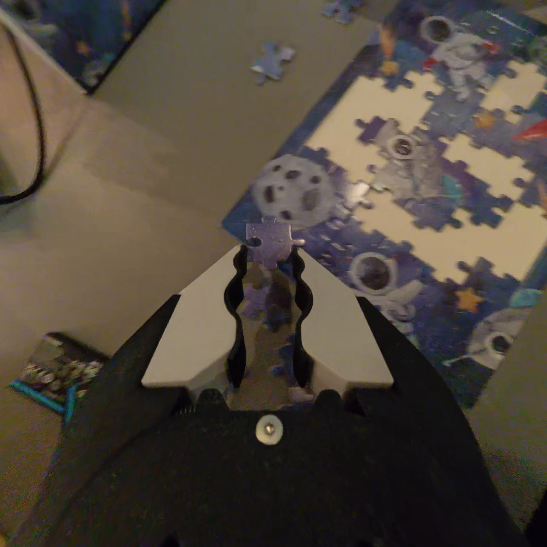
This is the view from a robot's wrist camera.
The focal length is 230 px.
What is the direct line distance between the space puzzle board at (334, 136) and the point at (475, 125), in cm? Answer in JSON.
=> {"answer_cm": 11.2}
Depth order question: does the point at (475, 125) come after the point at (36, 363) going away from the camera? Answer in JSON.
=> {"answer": true}
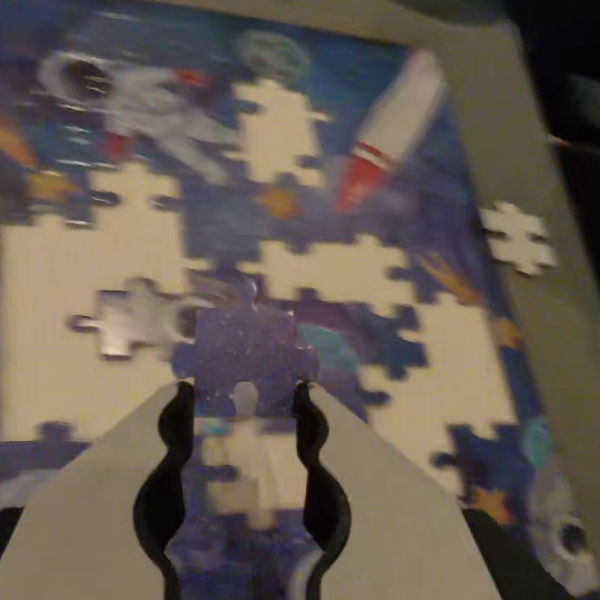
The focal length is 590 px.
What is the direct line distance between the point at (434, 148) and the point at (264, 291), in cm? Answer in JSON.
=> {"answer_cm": 12.5}
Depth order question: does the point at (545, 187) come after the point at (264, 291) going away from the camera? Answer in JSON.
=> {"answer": true}
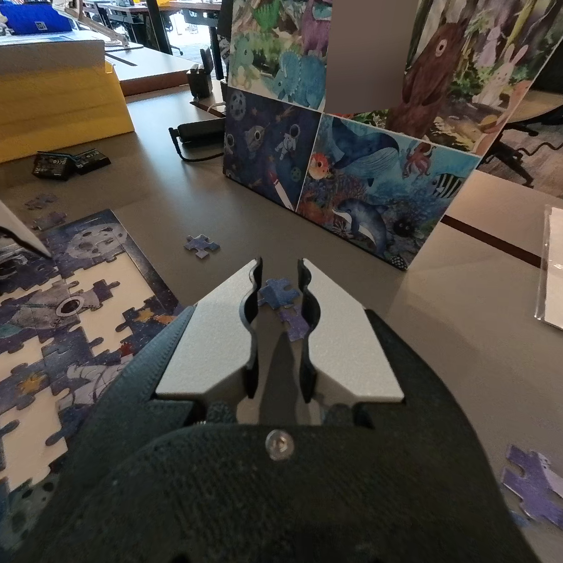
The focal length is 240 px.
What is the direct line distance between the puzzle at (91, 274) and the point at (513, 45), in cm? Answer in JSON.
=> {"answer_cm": 38.8}
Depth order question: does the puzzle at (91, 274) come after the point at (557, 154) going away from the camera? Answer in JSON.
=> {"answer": false}
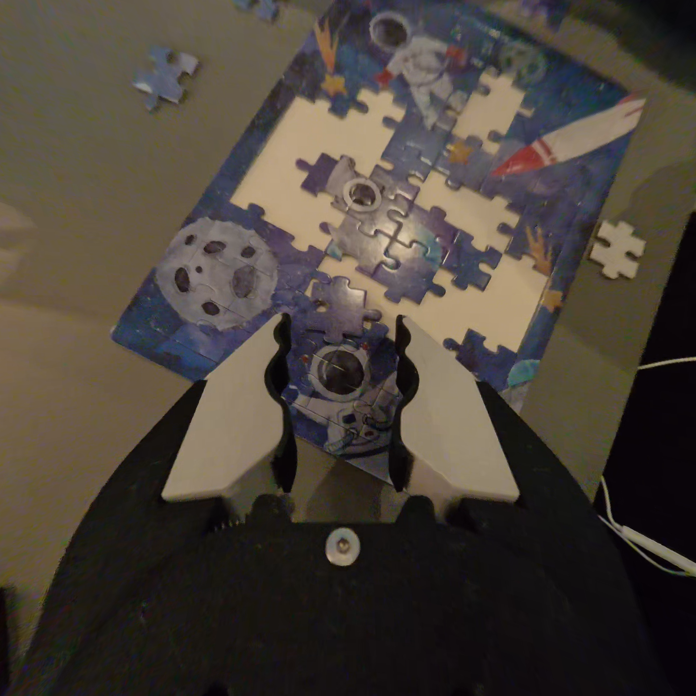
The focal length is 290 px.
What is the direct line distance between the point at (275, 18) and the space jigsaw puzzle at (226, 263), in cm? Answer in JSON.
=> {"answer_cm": 16.2}
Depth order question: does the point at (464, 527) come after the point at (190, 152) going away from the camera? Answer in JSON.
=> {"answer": false}
